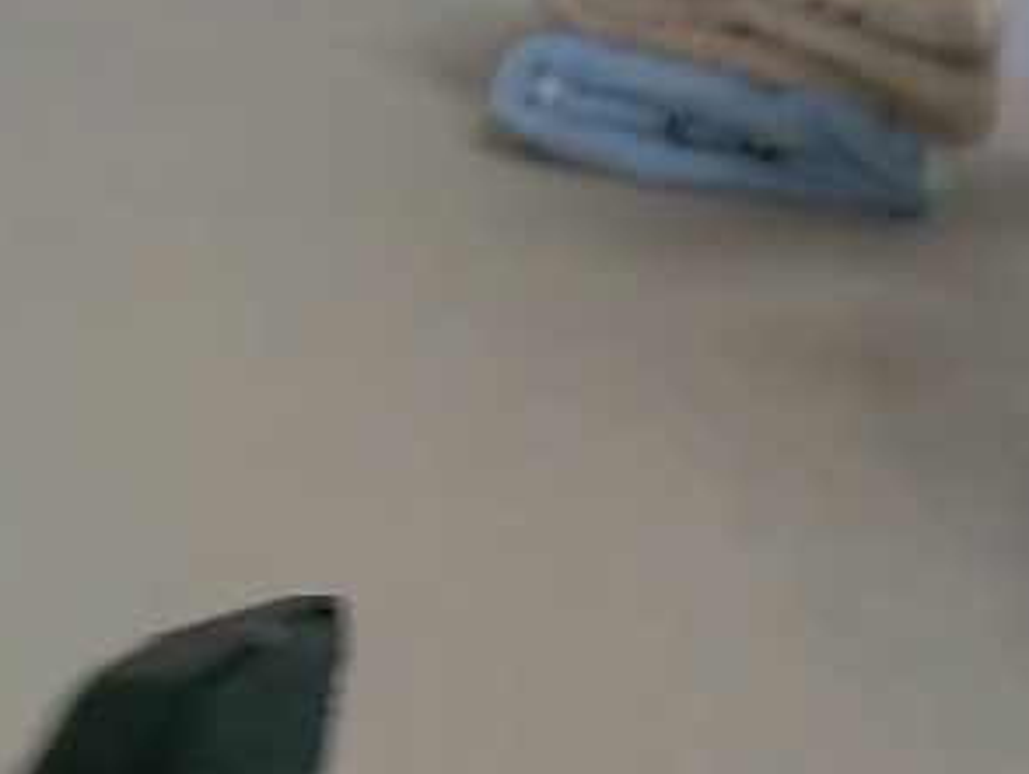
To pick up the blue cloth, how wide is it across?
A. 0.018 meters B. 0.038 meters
B.
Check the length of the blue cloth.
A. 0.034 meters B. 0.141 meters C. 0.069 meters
B.
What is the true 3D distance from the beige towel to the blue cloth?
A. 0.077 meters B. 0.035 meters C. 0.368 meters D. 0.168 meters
B.
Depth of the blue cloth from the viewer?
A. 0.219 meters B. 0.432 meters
B.
